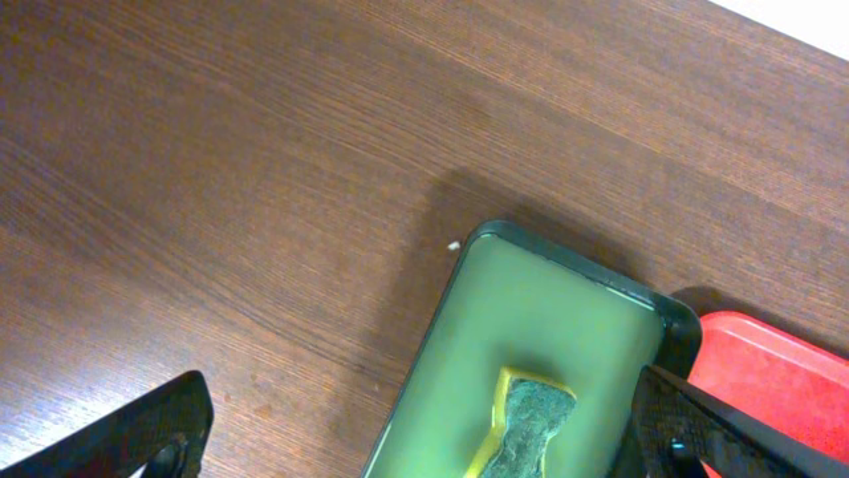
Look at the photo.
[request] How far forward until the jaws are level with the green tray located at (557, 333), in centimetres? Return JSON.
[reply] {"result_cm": 20.8}
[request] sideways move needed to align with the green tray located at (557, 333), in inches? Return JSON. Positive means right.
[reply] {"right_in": 4.2}
